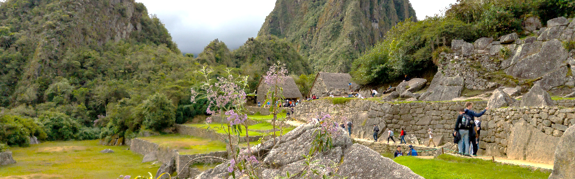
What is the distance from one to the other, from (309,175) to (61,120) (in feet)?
147

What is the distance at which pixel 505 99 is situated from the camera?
1087 cm

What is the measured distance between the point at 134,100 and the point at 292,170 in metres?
37.0

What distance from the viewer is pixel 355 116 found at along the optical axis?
56.3 ft

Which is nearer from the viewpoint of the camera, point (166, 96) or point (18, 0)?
point (166, 96)

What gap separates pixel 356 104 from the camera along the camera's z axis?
1750cm

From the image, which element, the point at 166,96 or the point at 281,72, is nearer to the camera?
the point at 281,72

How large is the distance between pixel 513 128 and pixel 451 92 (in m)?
5.71

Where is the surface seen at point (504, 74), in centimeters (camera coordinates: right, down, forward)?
(964, -65, 1507)

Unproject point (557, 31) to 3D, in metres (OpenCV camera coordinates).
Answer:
(11.51, -2.48, 14.45)

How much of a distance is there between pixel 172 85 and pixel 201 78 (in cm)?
408

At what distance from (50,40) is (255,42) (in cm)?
3581

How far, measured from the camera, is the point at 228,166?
10.2 feet

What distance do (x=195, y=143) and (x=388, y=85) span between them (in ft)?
45.5

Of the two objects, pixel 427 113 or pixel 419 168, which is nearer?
pixel 419 168

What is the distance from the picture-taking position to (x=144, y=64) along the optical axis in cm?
5591

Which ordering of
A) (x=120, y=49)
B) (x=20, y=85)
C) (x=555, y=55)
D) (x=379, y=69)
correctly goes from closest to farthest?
(x=555, y=55)
(x=379, y=69)
(x=20, y=85)
(x=120, y=49)

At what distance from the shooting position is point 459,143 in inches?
340

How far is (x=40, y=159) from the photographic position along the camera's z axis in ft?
83.9

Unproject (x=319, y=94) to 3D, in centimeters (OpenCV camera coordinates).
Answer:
(288, 44, 3047)

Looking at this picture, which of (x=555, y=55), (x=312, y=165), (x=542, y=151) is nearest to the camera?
(x=312, y=165)

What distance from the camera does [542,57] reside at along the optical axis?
1402 centimetres

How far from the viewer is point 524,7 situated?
1706 cm
